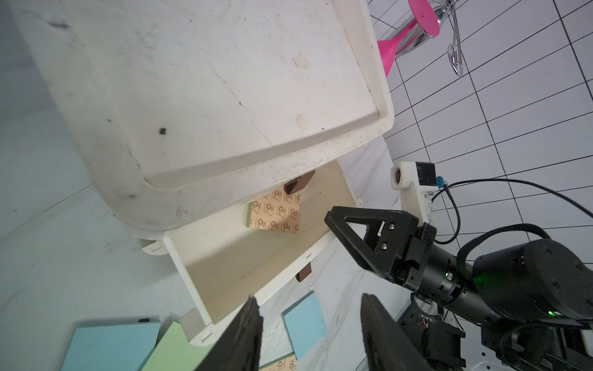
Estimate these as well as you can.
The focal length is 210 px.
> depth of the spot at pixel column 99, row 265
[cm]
24.9
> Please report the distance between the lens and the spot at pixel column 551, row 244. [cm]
17.2
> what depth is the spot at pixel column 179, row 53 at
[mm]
123
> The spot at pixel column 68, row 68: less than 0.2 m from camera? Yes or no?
Yes
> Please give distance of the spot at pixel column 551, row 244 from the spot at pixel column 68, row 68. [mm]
325
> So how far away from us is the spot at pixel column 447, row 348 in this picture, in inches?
16.8
